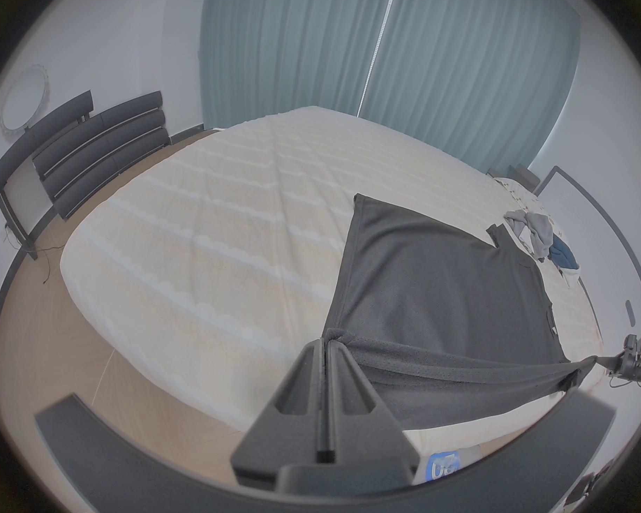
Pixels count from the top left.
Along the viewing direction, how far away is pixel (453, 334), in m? I'd estimate 0.174 meters.
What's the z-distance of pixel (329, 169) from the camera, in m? Close to 0.388 meters.
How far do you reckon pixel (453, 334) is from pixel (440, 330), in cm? Straight line: 2.1 centimeters.
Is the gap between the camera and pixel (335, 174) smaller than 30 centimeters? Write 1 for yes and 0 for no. 0
